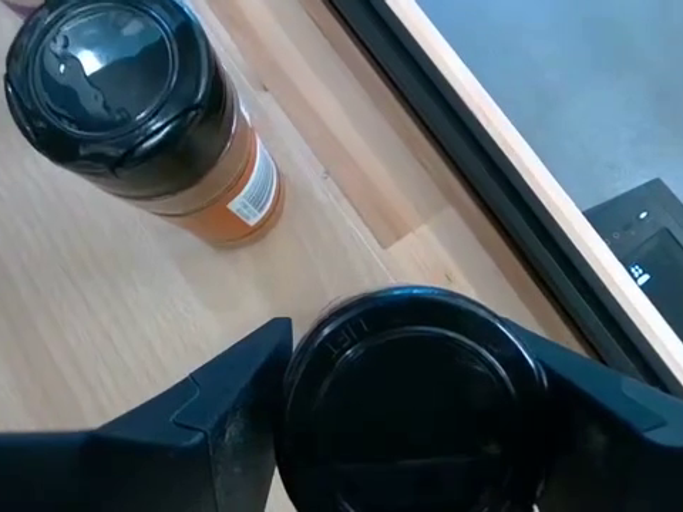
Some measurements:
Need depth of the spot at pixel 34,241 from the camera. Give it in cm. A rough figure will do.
It's about 20 centimetres away.
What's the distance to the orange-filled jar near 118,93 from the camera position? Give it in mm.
Looks like 96 millimetres.
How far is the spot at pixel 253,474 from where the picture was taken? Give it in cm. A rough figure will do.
8 centimetres, roughly.
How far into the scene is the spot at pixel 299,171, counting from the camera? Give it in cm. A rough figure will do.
The spot at pixel 299,171 sits about 20 centimetres away.
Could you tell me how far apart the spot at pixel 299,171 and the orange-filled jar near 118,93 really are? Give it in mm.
Best guess: 111 millimetres.
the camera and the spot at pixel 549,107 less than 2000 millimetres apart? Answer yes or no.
Yes.
